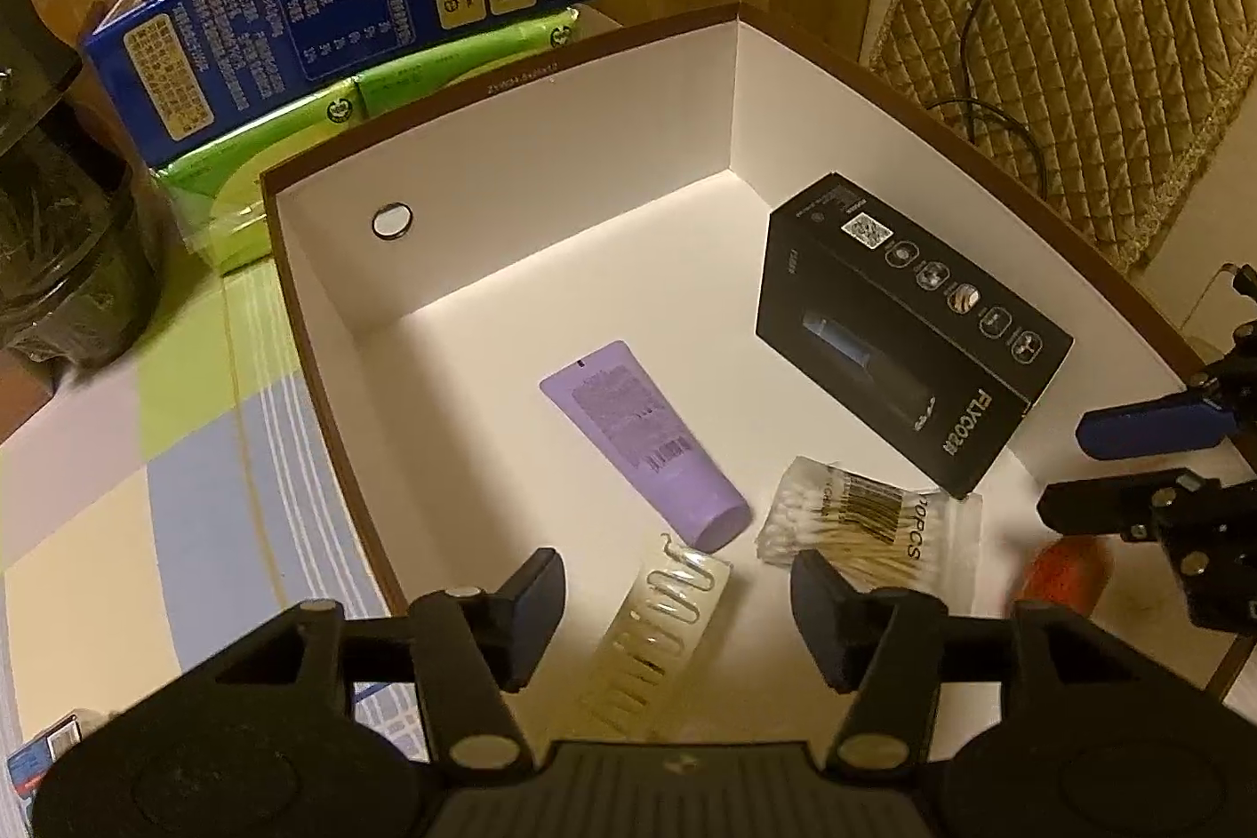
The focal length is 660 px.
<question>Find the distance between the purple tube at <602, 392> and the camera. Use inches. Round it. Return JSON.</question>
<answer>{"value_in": 11}</answer>
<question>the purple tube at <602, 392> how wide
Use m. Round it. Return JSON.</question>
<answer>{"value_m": 0.03}</answer>
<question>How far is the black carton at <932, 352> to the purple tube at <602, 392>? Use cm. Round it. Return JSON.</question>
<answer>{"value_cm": 14}</answer>
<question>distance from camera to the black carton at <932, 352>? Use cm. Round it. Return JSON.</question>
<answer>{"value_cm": 23}</answer>
